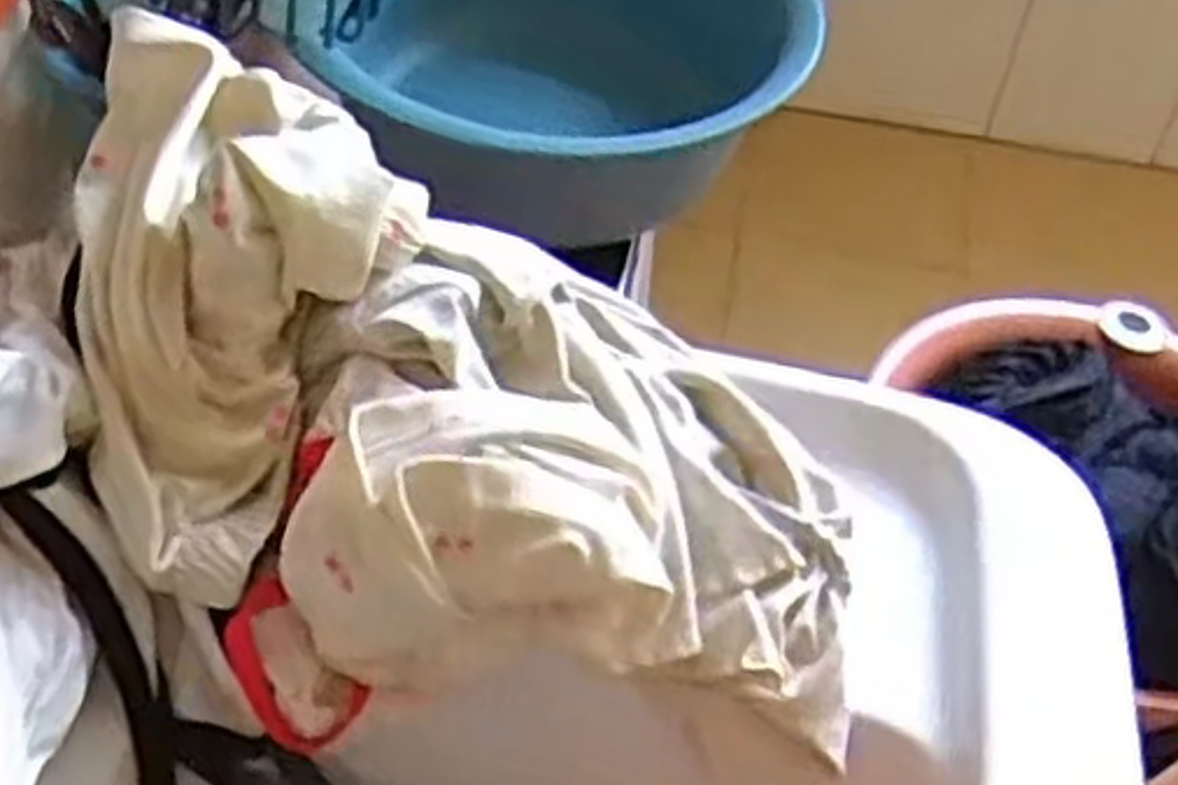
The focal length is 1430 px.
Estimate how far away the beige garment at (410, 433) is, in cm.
51.8
